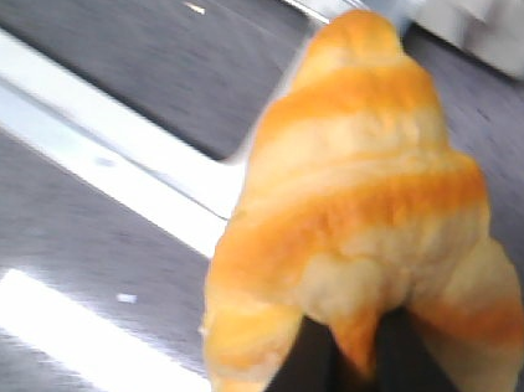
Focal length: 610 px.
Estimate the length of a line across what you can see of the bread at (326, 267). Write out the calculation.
Real size ~ 6.4 cm
Edge pixels: (207, 307), (489, 213)
Size in the image = sqrt((489 - 207)**2 + (307 - 213)**2) = 297 px
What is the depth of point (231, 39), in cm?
34.7
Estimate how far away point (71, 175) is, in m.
0.328
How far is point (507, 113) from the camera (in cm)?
34.1
